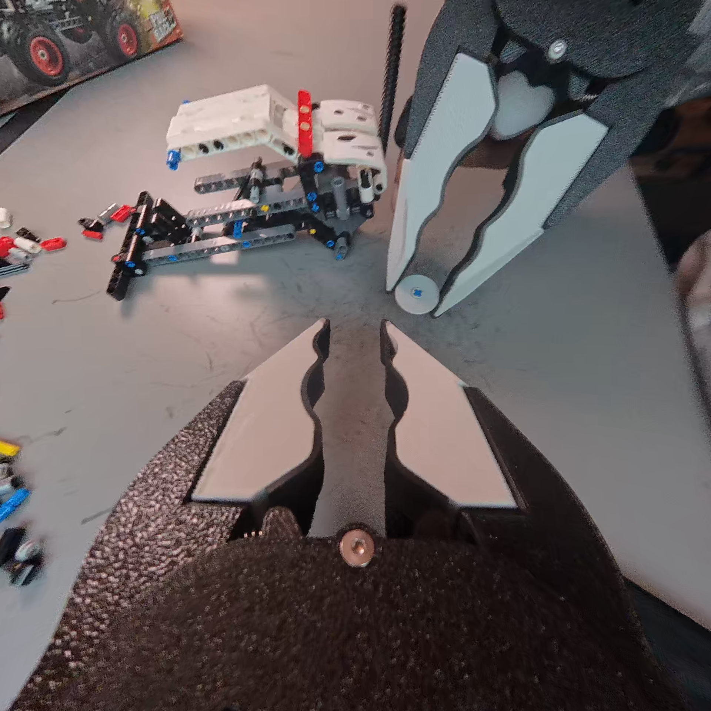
the depth at the picture box at (77, 42)? Report lengths in m. Tell me briefly. -> 0.319 meters.
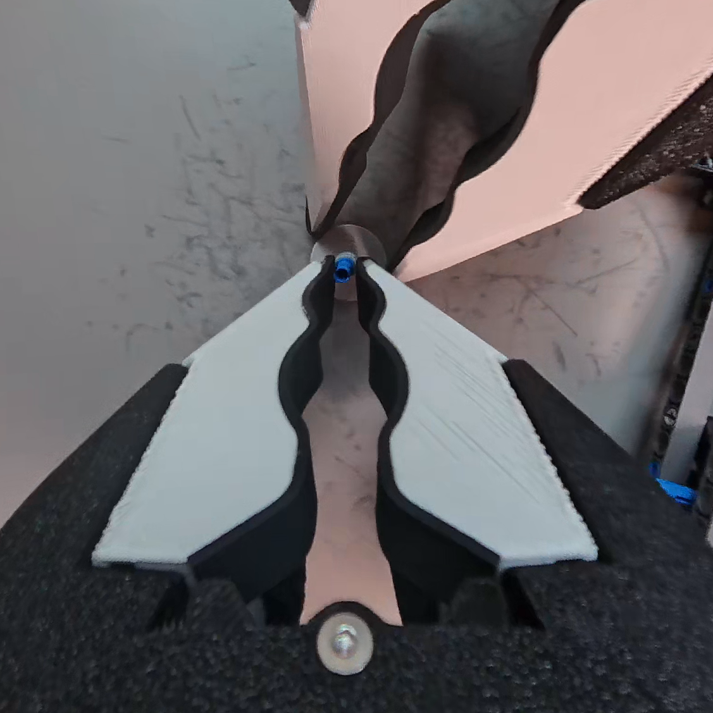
the depth at point (575, 78)? Report lengths in m. Tell me briefly. -> 0.086 meters.
